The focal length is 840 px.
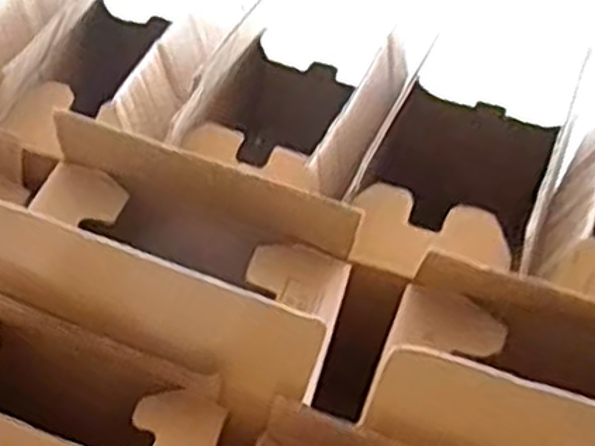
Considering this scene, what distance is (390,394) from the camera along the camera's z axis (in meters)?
0.487

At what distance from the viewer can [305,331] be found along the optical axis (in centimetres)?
48.3

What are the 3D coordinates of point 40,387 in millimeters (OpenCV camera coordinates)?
(-159, 101, 497)

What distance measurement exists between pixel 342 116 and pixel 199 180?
10.8 cm

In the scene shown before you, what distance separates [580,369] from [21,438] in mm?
342

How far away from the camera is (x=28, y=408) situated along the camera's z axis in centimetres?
49.7

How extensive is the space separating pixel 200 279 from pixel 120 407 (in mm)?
98

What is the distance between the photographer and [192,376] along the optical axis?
503 mm

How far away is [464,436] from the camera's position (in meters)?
0.476

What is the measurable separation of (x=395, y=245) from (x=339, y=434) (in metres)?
0.160

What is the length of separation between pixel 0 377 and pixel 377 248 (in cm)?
27.2

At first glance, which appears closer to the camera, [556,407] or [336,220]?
[556,407]

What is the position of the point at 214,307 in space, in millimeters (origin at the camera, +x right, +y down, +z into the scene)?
(-49, 49, 490)

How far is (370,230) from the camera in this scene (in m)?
0.611

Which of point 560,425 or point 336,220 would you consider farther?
point 336,220

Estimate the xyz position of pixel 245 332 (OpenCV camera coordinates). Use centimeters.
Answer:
(-3.1, 6.4, 48.8)

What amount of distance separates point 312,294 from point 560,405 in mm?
169

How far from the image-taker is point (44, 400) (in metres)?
0.497

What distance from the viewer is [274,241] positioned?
58.8 cm

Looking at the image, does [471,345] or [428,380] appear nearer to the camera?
[428,380]

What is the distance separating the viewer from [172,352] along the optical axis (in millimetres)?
503
